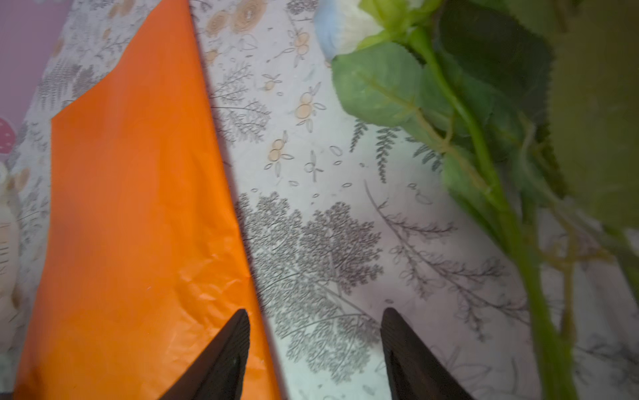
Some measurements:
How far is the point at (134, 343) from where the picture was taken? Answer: The depth is 183 mm.
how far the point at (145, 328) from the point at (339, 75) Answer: Around 231 mm.
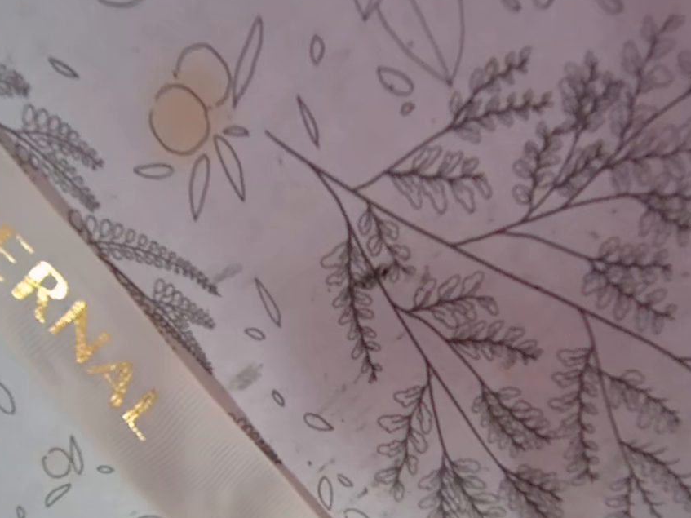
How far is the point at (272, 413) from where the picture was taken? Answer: The depth is 104 mm.
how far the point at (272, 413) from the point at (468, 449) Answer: Around 39 mm.
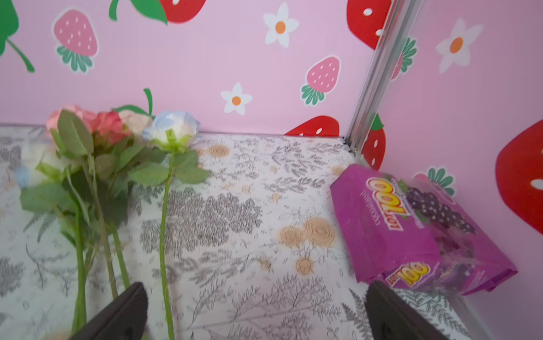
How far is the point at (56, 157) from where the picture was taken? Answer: The depth is 268 mm.
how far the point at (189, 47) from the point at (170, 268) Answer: Around 345 mm.
